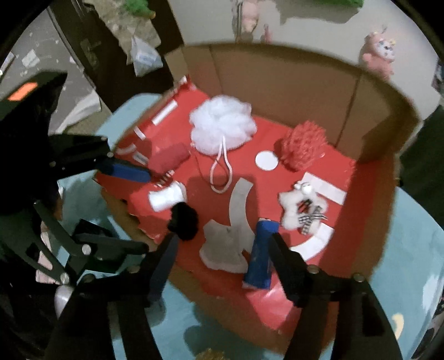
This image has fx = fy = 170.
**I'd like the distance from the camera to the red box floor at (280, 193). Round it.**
20 centimetres.

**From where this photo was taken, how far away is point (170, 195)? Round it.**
21 centimetres.

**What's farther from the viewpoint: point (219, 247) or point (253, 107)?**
Point (253, 107).

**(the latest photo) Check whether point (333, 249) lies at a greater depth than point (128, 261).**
Nope.

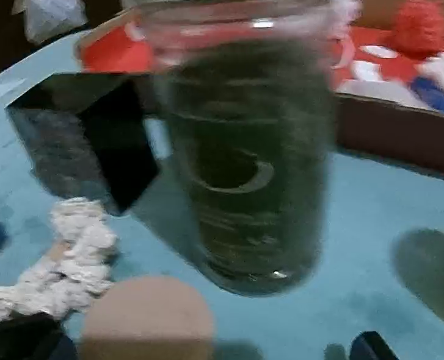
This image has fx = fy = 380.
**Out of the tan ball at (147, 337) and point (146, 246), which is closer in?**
The tan ball at (147, 337).

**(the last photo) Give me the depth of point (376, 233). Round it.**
16 centimetres.

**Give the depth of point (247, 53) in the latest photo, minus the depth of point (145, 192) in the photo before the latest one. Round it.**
-17 centimetres.

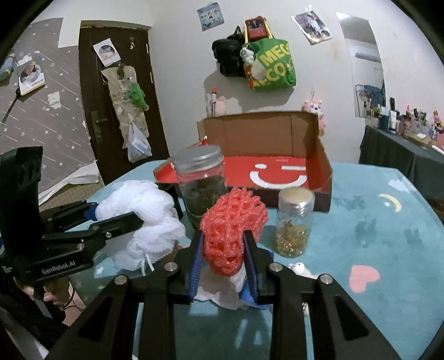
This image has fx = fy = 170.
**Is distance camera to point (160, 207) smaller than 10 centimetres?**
Nope.

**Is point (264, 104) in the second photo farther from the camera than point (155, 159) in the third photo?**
Nope.

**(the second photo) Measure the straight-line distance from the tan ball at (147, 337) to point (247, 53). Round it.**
10 centimetres.

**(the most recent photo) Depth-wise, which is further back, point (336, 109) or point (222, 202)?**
Point (336, 109).

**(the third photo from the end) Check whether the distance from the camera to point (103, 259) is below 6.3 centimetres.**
Nope.

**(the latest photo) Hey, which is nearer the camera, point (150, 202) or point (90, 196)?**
Point (150, 202).

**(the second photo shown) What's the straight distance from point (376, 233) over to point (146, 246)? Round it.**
11 centimetres.

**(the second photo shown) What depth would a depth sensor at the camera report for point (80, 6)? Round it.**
115 centimetres.

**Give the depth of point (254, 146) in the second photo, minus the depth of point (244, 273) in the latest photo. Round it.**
-7 centimetres.

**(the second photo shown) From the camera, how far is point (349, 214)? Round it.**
17 centimetres.

